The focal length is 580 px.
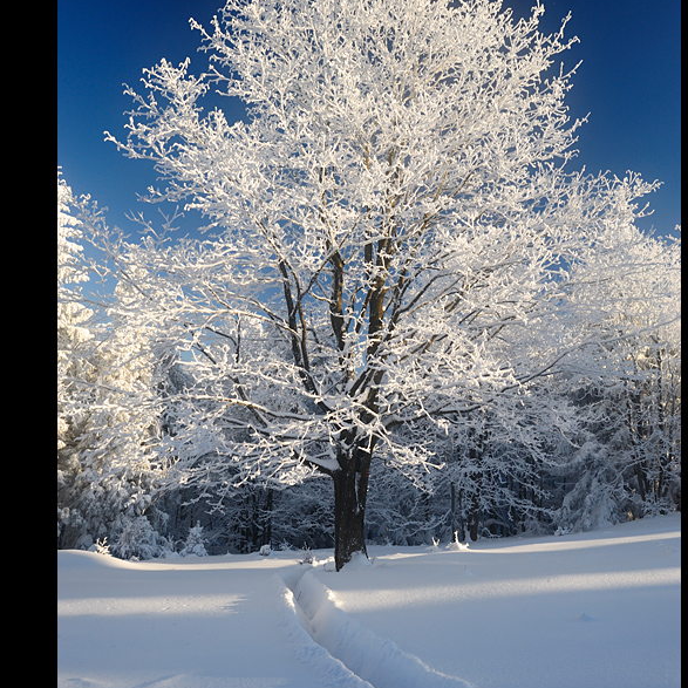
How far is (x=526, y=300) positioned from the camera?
8668 millimetres

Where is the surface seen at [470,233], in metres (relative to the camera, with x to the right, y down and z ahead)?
(1.91, -1.66, 8.70)

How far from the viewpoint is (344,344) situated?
9126 millimetres

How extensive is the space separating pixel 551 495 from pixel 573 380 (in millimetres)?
16118

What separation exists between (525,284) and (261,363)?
4025 millimetres

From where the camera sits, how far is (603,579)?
571 cm

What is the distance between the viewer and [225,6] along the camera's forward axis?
9.72m

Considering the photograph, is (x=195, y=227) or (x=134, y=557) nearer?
(x=195, y=227)

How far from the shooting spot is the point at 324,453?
985cm

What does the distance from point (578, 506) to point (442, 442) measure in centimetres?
838

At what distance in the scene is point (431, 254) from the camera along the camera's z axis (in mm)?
9032

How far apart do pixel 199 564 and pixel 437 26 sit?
36.7 feet

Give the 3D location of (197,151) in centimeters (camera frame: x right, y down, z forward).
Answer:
(-209, -274, 844)

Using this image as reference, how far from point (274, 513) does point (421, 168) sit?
62.9ft

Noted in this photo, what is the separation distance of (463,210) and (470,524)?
14.6 m

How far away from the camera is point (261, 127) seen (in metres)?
9.55

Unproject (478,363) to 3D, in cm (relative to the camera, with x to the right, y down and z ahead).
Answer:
(181, 27, 772)

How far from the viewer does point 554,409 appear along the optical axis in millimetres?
9288

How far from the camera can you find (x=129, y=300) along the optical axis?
857cm

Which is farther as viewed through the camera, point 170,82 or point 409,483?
point 409,483
